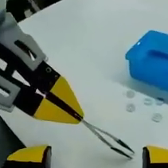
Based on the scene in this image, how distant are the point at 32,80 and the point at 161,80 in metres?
0.231

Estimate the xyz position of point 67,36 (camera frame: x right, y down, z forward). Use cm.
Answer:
(-5.6, -15.4, 52.9)

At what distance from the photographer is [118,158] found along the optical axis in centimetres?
22.9

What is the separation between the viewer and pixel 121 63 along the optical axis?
0.380 m

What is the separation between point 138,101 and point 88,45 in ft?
0.764

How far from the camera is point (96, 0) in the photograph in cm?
75.1

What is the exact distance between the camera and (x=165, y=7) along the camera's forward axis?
1.861ft

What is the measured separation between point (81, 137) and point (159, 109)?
0.141 meters

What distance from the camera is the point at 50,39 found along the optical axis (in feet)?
1.765

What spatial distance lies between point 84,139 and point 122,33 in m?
0.338

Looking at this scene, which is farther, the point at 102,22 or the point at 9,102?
the point at 102,22

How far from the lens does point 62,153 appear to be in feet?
0.835

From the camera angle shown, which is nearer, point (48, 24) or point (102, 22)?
point (102, 22)

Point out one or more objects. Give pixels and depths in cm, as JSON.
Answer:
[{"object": "tweezers", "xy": [107, 138], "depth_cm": 25.8}]

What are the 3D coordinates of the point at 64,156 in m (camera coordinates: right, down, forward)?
(-0.033, 0.116, 0.250)

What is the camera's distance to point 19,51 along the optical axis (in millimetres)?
149

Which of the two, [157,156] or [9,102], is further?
[9,102]

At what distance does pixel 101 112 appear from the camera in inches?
11.67
